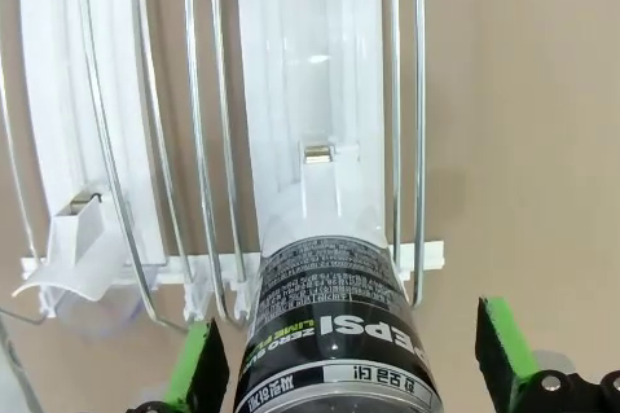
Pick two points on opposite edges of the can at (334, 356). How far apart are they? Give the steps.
Real size ≈ 4.9 cm
Edge pixels: (243, 356), (425, 356)
Size in pixels = 425 - 243 = 182 px
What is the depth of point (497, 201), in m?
0.246
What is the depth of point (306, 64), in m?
0.212
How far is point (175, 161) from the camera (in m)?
0.224
